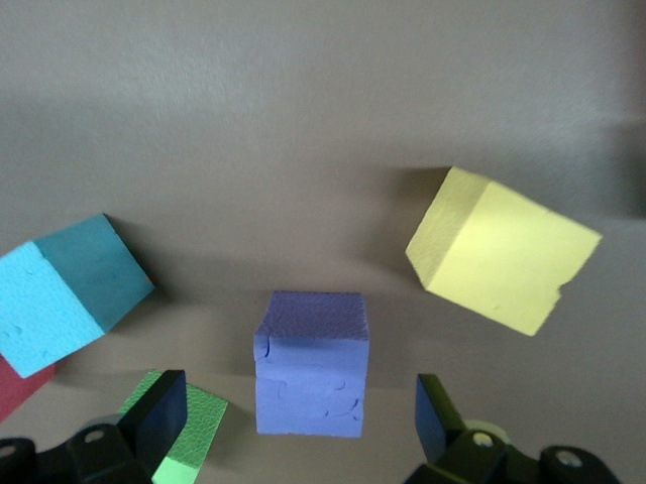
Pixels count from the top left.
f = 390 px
The left-right offset of the red block at (16,388) with respect to the end effector is 0.185 meters to the left.
The end effector reaches the yellow block at (488,249) with its fingertips after moving 0.087 meters to the right, 0.059 meters up and 0.025 meters forward.
The gripper is lined up with the green block at (180,468) once it moves 0.076 meters to the left and 0.075 meters down.
The distance separating the purple block at (310,340) from the fingertips is 0.040 meters.
Measured from the fingertips, the light blue block at (71,281) is 0.132 meters away.
